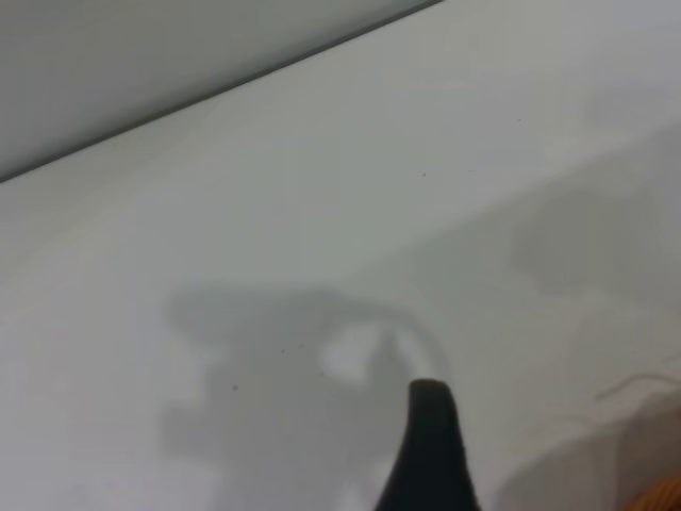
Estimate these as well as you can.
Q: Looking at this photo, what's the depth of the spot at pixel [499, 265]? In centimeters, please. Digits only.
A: 40.6
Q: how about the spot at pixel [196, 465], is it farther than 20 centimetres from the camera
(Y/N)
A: Y.
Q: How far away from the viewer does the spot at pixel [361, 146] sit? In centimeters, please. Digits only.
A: 41.2
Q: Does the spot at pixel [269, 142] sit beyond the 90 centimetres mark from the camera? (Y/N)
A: N.
